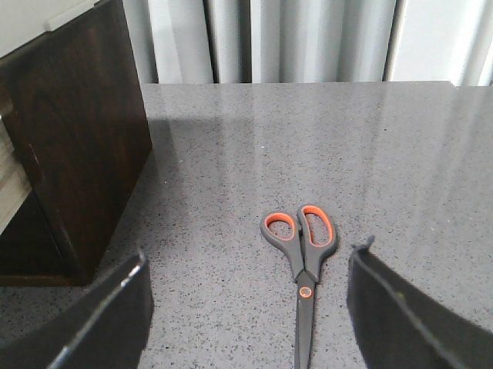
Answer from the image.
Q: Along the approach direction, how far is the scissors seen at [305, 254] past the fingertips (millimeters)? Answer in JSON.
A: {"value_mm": 213}
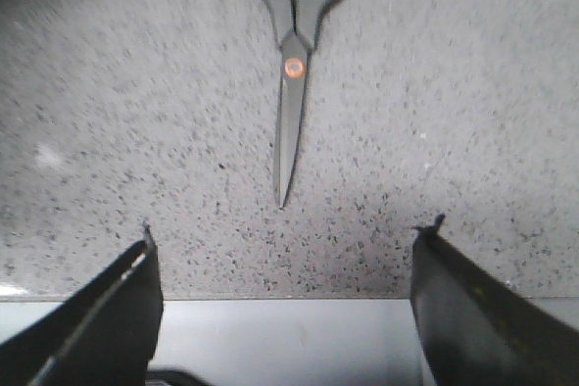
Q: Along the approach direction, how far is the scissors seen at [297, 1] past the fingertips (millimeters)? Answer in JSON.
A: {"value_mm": 200}
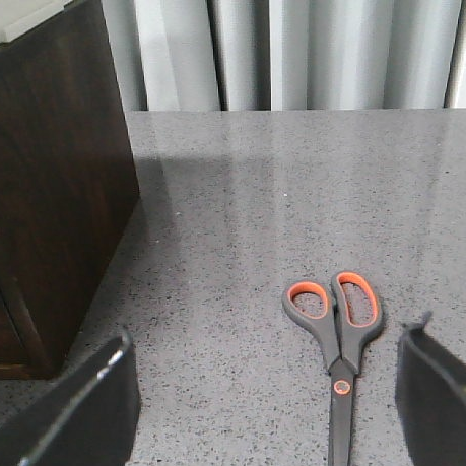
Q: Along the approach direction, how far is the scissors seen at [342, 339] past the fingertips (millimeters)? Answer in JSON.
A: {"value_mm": 209}
